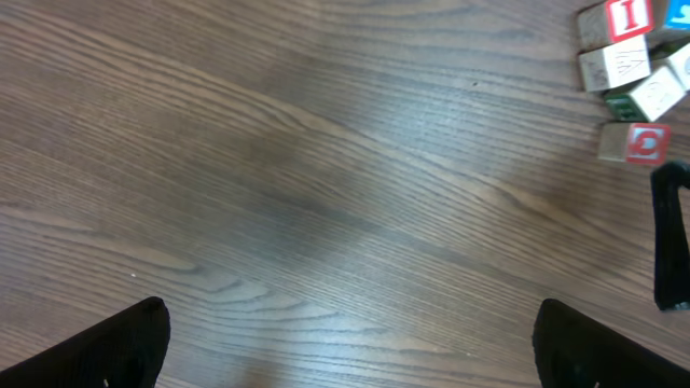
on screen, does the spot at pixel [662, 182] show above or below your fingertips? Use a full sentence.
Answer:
The spot at pixel [662, 182] appears above the fingertips in the photo.
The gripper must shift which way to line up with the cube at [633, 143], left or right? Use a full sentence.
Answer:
To reach the cube at [633, 143], the hand has to go right.
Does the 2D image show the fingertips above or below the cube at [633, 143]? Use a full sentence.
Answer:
In the 2D image, the fingertips are below the cube at [633, 143].
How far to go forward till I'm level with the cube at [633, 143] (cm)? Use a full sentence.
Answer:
Measured along the approach axis, the fingertips are short of the cube at [633, 143] by 18.6 cm.
